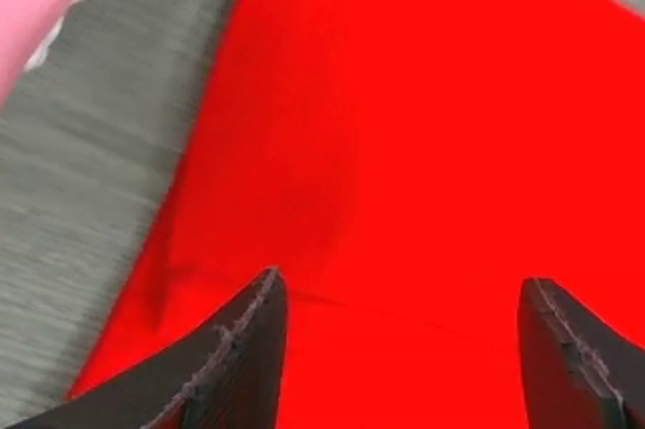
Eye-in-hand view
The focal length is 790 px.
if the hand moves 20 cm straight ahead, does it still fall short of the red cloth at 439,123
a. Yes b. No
b
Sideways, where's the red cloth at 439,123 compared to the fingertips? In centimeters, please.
right by 0.8 cm
